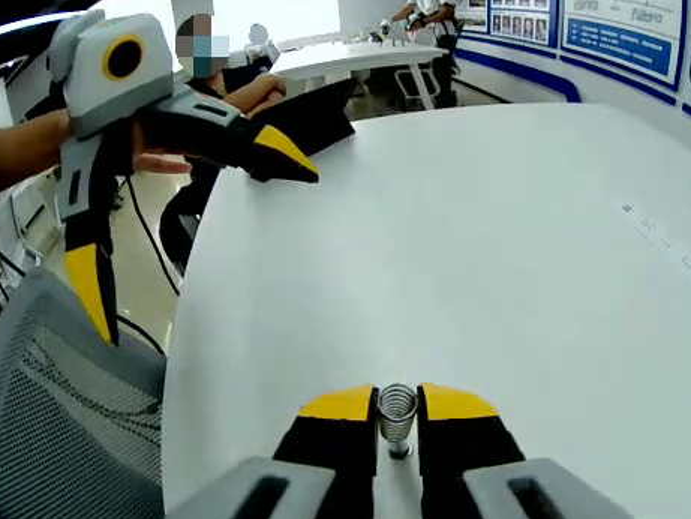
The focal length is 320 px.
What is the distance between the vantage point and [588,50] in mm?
1456

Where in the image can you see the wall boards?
(634, 9)

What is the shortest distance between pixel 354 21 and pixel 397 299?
4463 millimetres

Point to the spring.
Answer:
(394,417)

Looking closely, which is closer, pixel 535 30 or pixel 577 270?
pixel 577 270

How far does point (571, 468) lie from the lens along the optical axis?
0.450ft

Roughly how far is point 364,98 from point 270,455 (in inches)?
145.03

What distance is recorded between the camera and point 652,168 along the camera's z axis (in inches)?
14.68

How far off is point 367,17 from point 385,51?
2429 millimetres

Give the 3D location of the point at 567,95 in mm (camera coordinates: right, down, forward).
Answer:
(1817, -1384, 1904)

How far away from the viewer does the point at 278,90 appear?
97.1cm

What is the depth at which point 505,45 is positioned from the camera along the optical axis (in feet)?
7.943

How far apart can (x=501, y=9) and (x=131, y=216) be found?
162.07 inches

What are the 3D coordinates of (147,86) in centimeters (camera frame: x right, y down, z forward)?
(-13.3, -10.4, 15.1)

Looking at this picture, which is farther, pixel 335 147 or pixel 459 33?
pixel 459 33

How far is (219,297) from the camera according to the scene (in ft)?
1.055

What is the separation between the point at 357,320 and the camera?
0.895 feet

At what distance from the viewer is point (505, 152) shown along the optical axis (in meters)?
0.462
